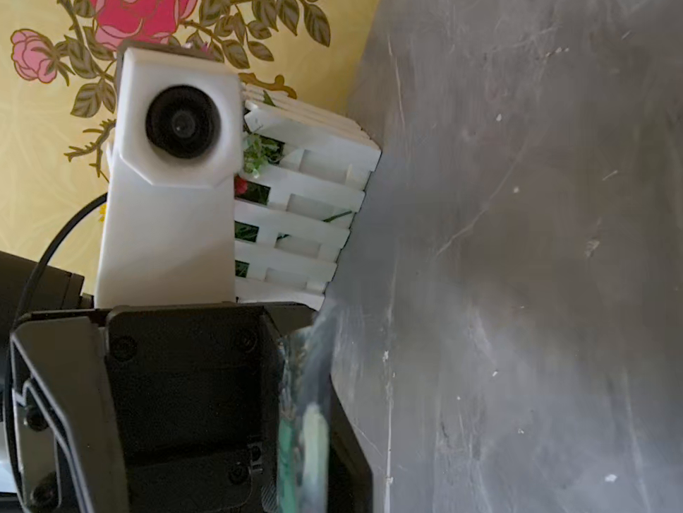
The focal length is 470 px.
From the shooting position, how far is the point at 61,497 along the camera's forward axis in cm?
12.8

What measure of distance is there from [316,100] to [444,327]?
385mm

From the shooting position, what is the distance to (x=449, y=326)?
0.286 metres

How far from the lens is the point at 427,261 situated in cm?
32.4

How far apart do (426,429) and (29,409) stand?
0.705ft

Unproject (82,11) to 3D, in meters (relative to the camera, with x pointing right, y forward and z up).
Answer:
(-0.271, 0.502, 0.233)

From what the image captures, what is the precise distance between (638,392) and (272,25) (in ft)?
1.665

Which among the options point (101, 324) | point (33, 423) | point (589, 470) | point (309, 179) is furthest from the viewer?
point (309, 179)

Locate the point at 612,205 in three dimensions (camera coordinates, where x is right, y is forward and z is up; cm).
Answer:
(10.9, 21.1, 1.7)

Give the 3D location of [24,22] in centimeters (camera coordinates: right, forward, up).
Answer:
(-32.7, 49.0, 22.0)

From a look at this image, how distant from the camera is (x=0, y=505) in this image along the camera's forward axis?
0.998ft

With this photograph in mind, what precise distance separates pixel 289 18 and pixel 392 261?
1.077 ft

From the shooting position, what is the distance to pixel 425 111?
1.227ft

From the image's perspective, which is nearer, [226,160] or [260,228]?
[226,160]

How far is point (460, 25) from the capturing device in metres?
0.358

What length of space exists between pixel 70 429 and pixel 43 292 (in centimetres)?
13.1

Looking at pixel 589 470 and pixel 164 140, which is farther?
pixel 589 470

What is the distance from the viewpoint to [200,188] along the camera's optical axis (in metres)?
0.157

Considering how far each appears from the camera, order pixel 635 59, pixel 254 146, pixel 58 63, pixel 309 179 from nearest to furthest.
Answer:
1. pixel 635 59
2. pixel 254 146
3. pixel 309 179
4. pixel 58 63

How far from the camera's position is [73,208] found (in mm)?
563

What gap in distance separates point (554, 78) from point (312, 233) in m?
0.241

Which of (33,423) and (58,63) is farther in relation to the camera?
(58,63)

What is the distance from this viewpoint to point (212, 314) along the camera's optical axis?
16.6 centimetres
